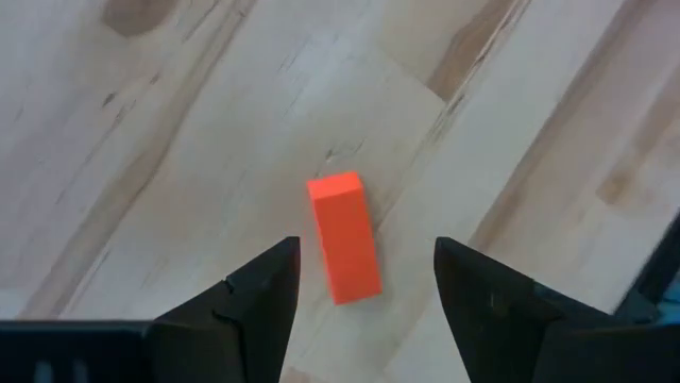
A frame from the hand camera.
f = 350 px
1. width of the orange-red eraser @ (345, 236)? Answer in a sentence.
The real-world width of the orange-red eraser @ (345, 236) is close to 0.8 inches.
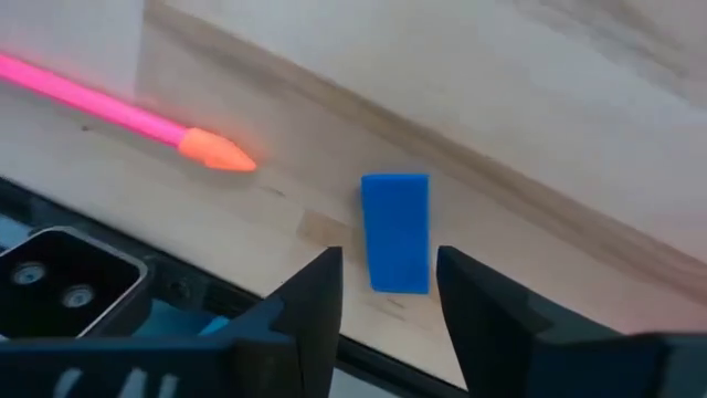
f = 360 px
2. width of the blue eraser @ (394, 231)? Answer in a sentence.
The real-world width of the blue eraser @ (394, 231) is close to 0.9 inches.
